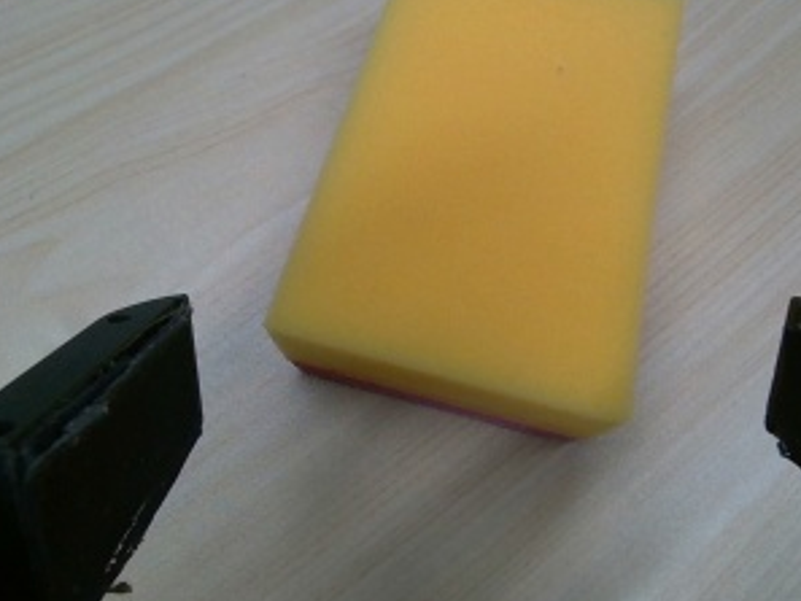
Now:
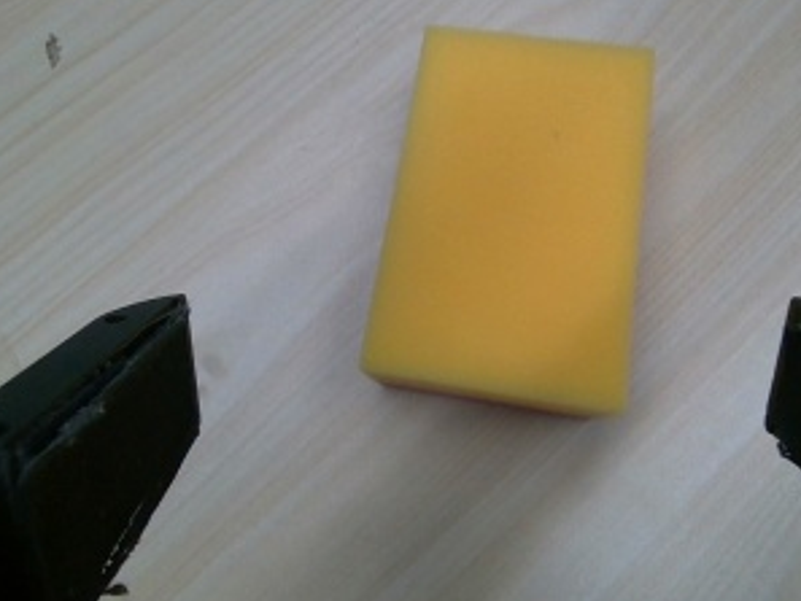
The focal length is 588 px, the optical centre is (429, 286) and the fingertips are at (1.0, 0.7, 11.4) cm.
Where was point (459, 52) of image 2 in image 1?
out of view
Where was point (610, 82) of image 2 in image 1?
[631, 18]
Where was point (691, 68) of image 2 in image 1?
[711, 48]
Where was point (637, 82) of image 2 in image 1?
[663, 24]
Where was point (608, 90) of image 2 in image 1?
[629, 23]
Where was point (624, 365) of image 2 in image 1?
[628, 364]
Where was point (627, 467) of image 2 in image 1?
[613, 511]
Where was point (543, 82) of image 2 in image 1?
[551, 4]
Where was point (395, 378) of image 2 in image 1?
[314, 349]
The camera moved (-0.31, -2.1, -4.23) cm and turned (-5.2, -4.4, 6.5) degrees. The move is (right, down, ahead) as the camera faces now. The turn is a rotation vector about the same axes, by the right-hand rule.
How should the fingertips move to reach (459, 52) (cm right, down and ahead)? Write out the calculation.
Match in image 1: out of view, so can't triangulate
Depth by eye: about 17.2 cm
Right of the camera = (x - centre x) * depth / focal length = (459 - 429) * 17.2 / 588 = 0.9 cm
Down from the camera = (y - centre y) * depth / focal length = (52 - 286) * 17.2 / 588 = -6.8 cm
Offset = (right, down, depth) - fingertips = (0.9, -6.8, 17.2) - (1.0, 0.7, 11.4) = (-0.1, -7.5, 5.8) cm
Between the fingers? no
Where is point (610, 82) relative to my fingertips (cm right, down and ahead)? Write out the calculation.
Match in image 1: (631, 18)
Lens distortion: small
Corrected for the turn = (631, 18) rotated by (5.2, 4.4, -6.5) degrees = (657, -84)
Parallax in y = -84 - 82 = -166 px
Pixels from centre = -84 - 286 = -370 px
Depth = (focal length * move down - pixels from centre * move ahead) / parallax = (588 * (-2.1) - (-370) * (-4.23)) / (-166) = (-1234.8 - 1565.1) / (-166) = -2799.9 / (-166) = 16.9 cm
Right of the camera = (x - centre x) * depth / focal length = (610 - 429) * 16.9 / 588 = 5.2 cm
Down from the camera = (y - centre y) * depth / focal length = (82 - 286) * 16.9 / 588 = -5.9 cm
Offset = (right, down, depth) - fingertips = (5.2, -5.9, 16.9) - (1.0, 0.7, 11.4) = (4.2, -6.6, 5.5) cm
Between the fingers? no
